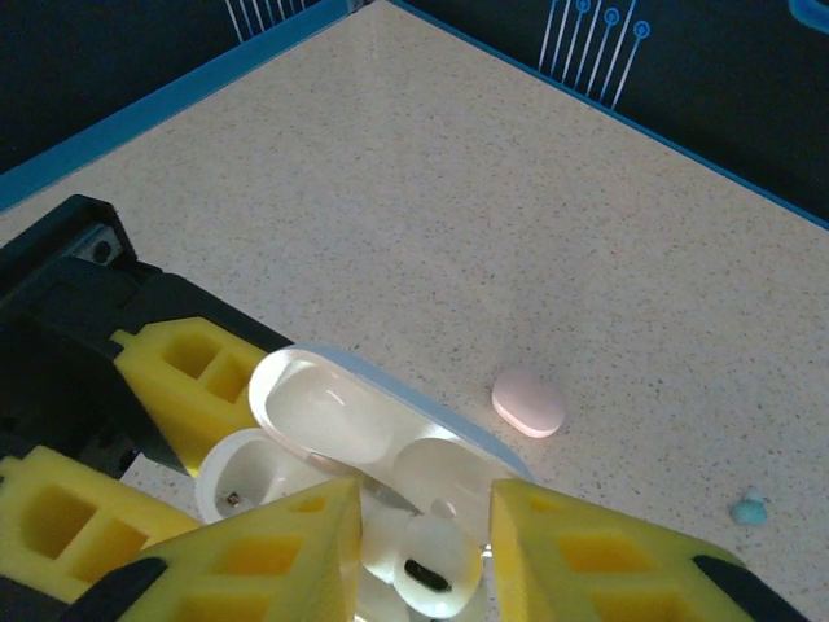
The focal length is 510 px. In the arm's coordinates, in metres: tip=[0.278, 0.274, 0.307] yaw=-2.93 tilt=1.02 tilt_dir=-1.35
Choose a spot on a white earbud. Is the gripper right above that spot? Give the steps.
White earbud: pixel (433, 573)
Spot straight below the gripper: (423, 504)
Gap right in the image ≈ 0.001 m
Gap up in the image ≈ -0.011 m
Image right, in the arm's axes = (cos(yaw), sin(yaw)) = (cos(-2.93), sin(-2.93)) = (-0.978, -0.210)
Image up, in the arm's axes = (-sin(yaw), cos(yaw)) = (0.210, -0.978)
Move = gap right × image right + gap up × image up = 0.001 × (-0.978, -0.210) + (-0.011) × (0.210, -0.978) = (-0.003, 0.011) m
Target = tip + move = (0.278, 0.274) + (-0.003, 0.011) = (0.275, 0.285) m
Distance to move = √((-0.003)² + 0.011²) = 0.011 m
Lined up (within 0.02 m)? 0.011 < 0.02, so yes
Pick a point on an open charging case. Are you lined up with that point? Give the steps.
Open charging case: pixel (324, 415)
Spot straight below the gripper: (423, 504)
Gap right in the image ≈ -0.019 m
Gap up in the image ≈ 0.014 m
Image right, in the arm's axes = (cos(yaw), sin(yaw)) = (cos(-2.93), sin(-2.93)) = (-0.978, -0.210)
Image up, in the arm's axes = (-sin(yaw), cos(yaw)) = (0.210, -0.978)
Move = gap right × image right + gap up × image up = -0.019 × (-0.978, -0.210) + 0.014 × (0.210, -0.978) = (0.022, -0.010) m
Target = tip + move = (0.278, 0.274) + (0.022, -0.010) = (0.300, 0.264) m
Distance to move = √(0.022² + (-0.010)²) = 0.024 m
Lined up (within 0.02 m)? 0.024 ≥ 0.02, so no
